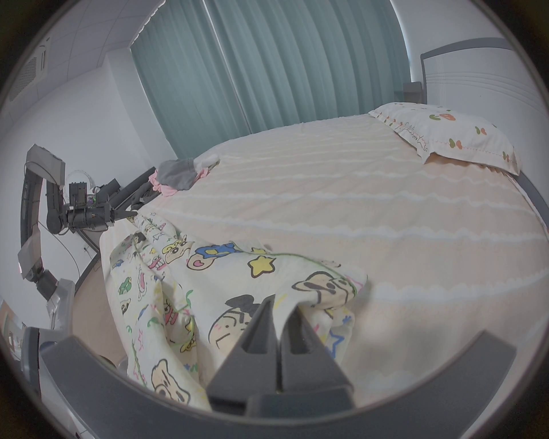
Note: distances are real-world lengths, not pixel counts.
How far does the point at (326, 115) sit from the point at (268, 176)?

1.269 meters.

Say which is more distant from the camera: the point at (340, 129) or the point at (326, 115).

The point at (326, 115).

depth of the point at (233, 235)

0.239 meters.

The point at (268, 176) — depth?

0.369 meters.

